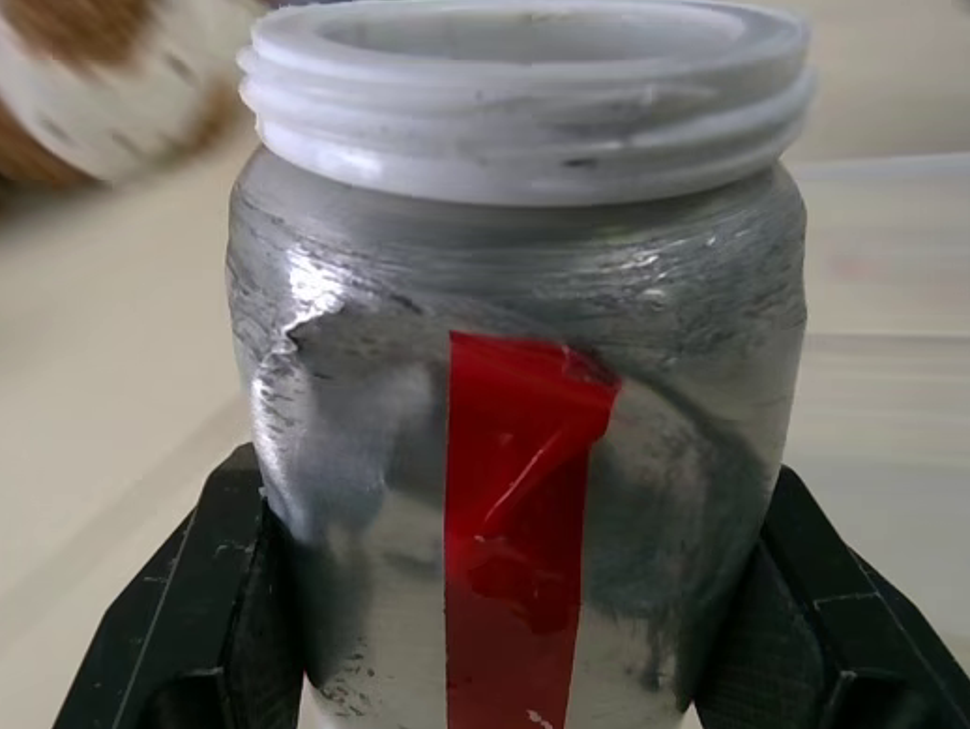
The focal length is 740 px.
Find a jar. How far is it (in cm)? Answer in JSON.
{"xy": [514, 467], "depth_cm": 5.7}
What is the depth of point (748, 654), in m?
0.068
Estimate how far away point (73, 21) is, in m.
0.269
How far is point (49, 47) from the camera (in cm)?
27.8
